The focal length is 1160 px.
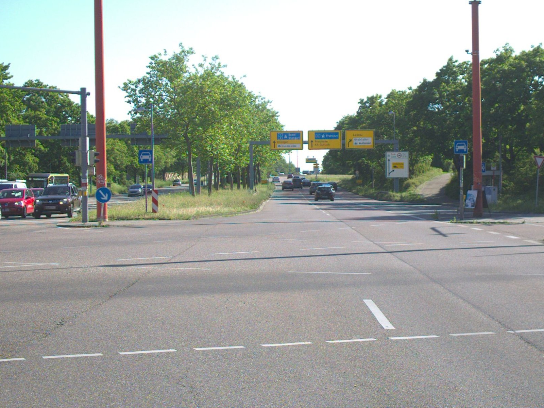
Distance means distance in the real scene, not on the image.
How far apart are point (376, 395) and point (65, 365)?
9.75ft

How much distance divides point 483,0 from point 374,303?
4171 cm

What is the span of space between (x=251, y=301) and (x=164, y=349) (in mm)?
4293

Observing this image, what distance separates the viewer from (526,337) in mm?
12132

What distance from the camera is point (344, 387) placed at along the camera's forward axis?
358 inches

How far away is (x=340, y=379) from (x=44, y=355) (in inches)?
113

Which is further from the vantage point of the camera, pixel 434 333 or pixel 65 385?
pixel 434 333

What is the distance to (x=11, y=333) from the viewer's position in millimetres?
12276

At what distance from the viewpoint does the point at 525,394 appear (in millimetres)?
8930

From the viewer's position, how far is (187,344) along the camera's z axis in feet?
37.6

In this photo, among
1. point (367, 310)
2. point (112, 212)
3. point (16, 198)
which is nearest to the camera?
point (367, 310)

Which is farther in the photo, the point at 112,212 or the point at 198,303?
the point at 112,212

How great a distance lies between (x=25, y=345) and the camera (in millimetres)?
11494

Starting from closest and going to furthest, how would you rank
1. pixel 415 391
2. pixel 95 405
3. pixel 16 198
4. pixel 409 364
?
pixel 95 405
pixel 415 391
pixel 409 364
pixel 16 198

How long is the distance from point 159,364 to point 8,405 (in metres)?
2.00

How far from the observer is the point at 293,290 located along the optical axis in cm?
1692

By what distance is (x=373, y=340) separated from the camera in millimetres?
11738

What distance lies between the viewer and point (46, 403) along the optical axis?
8393mm

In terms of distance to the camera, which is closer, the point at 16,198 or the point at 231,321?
the point at 231,321

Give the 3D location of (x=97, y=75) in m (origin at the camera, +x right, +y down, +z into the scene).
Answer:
(-7.21, -5.27, 48.10)

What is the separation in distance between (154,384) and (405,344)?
317cm

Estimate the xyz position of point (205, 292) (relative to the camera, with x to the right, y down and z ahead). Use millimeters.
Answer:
(-956, 1258, 16666)

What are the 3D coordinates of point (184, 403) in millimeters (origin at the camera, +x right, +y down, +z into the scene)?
(-639, 1443, 8494)
